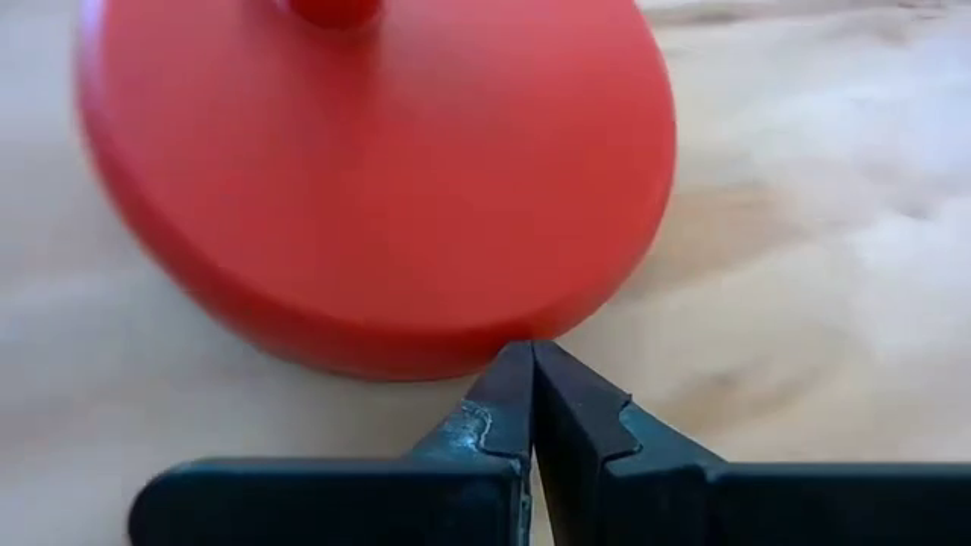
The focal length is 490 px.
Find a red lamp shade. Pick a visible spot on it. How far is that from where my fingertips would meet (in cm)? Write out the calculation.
Where the fingertips would meet: at (534, 362), depth ~ 11.0 cm
Red lamp shade: at (386, 166), depth ~ 9.7 cm
Ahead = object depth - fingertip depth = 9.7 - 11.0 = -1.3 cm
Right of the fingertips ~ -3.0 cm
Down from the fingertips ~ -4.1 cm
Straight-line distance = sqrt(ahead**2 + right**2 + down**2) = sqrt((-1.3)**2 + (-3.0)**2 + (-4.1)**2) = 5.2 cm
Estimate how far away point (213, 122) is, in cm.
9.0
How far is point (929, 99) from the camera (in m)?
0.202
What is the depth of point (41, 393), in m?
0.104
